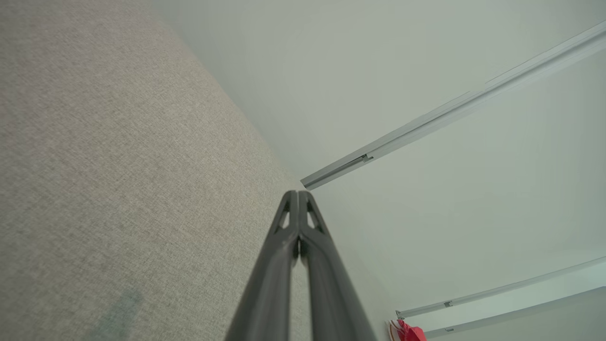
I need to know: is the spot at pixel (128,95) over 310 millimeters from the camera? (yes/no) no
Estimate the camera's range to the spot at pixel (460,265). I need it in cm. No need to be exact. 108
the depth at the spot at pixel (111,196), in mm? 163
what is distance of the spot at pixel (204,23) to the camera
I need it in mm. 591
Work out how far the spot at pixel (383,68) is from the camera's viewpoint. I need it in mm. 638
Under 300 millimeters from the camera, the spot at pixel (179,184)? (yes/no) yes
